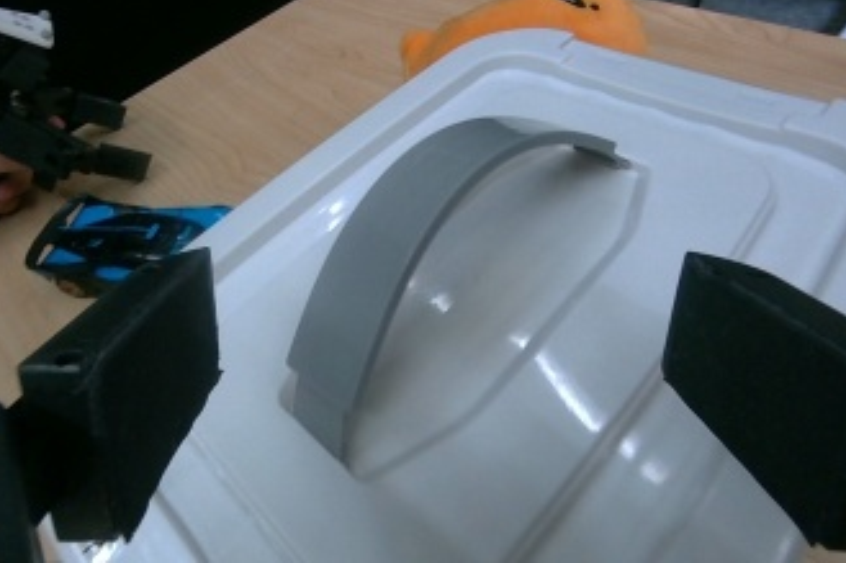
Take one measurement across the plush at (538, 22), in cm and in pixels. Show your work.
True span ≈ 14.3 cm
Endpoints: (405, 36), (635, 12)
Apparent span = √((635 − 405)² + (36 − 12)²) = 231 px
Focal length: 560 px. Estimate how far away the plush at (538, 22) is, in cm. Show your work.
Distance from the camera = focal length × true span / apparent span = 560 × 14.3 / 231 = 34.7 cm
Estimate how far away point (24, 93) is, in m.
0.409
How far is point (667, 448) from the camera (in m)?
0.124
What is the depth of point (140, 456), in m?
0.071
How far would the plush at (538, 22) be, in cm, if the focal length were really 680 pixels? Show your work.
Distance from the camera = focal length × true span / apparent span = 680 × 14.3 / 231 = 42.1 cm
